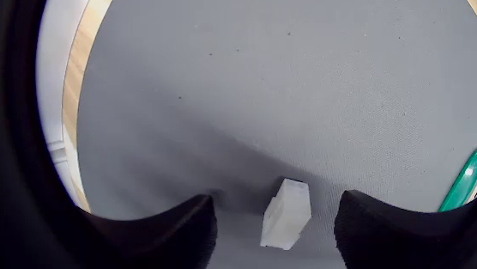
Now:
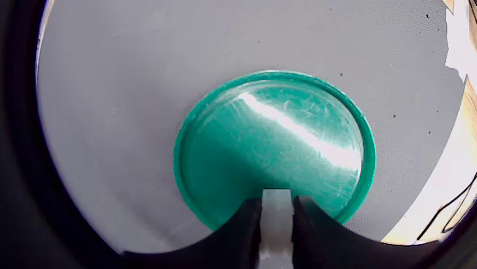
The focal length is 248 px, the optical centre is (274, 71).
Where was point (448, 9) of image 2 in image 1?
out of view
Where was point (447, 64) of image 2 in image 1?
out of view
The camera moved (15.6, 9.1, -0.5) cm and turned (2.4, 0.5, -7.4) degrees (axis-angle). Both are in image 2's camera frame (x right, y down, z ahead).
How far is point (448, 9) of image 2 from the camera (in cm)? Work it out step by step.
Same point in image 1: out of view, so can't triangulate
Depth by eye ≈ 11.5 cm
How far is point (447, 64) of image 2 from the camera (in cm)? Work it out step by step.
Same point in image 1: out of view, so can't triangulate
Depth by eye ≈ 10.8 cm
